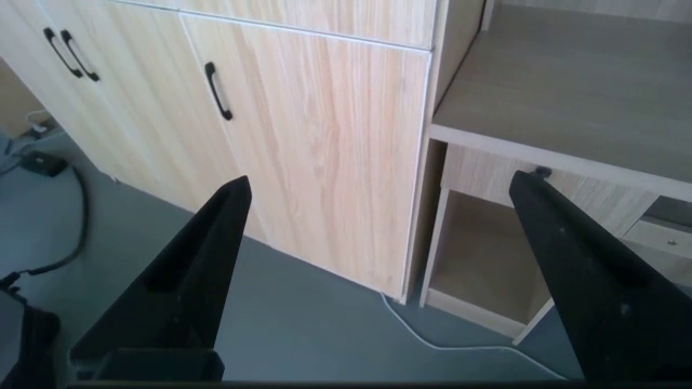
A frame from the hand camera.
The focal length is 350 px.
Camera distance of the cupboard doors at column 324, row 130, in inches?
23.3
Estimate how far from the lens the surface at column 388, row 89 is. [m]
0.488
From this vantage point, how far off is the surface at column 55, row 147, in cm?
137.5
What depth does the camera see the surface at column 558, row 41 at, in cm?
61.7
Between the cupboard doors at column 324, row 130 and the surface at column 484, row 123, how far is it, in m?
0.249
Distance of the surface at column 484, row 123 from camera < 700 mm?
Yes.
